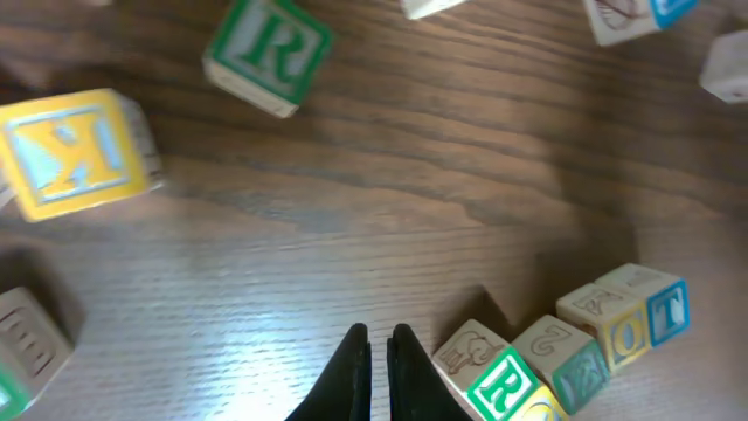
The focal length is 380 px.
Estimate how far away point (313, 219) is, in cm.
15.9
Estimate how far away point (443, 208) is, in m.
0.179
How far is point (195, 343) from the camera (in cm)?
14.9
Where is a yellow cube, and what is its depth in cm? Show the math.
Pixel: (78, 157)
Edge pixels: (63, 96), (92, 206)
Size in the image = √((92 - 63)² + (206 - 96)²) = 114 px
Real size ≈ 3.0 cm
Distance = focal length × real size / size in the image = 380 × 3.0 / 114 = 10.0 cm
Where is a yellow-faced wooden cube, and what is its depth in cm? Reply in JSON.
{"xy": [601, 309], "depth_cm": 19.2}
